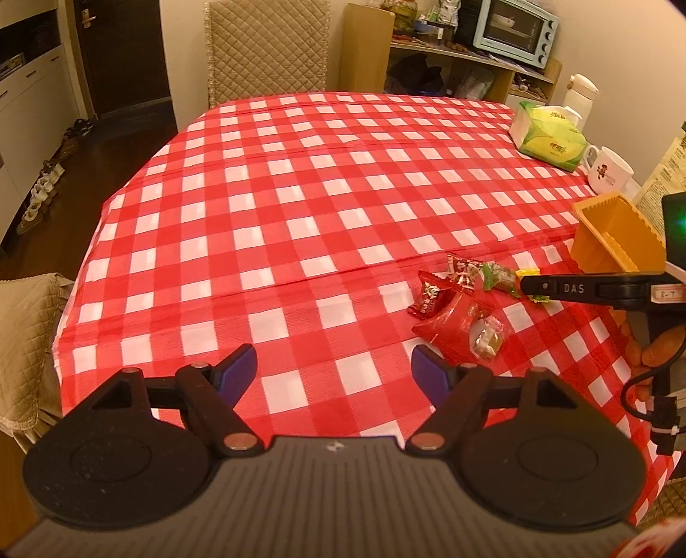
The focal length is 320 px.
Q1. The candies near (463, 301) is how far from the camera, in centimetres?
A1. Estimated at 24.1 centimetres.

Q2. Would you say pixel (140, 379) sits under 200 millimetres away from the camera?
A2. yes

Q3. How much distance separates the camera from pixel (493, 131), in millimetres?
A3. Depth: 537 millimetres.

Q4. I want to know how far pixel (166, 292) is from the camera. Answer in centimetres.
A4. It's 25.8 centimetres away.

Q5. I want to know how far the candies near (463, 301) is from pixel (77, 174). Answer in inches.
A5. Somewhere around 93.6 inches.

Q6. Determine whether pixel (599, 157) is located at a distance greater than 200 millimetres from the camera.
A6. yes

